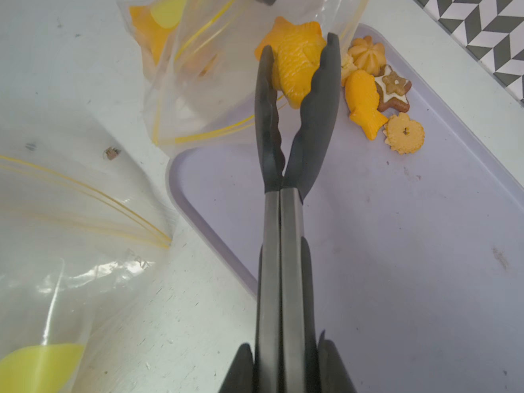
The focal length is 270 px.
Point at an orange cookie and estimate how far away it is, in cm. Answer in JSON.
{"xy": [406, 134], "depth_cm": 27.8}
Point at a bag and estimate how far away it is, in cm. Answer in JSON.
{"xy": [16, 244], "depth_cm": 18.2}
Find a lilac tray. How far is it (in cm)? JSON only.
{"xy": [461, 300], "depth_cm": 25.2}
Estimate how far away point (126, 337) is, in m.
0.184
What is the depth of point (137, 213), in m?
0.205
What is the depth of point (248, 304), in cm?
20.7
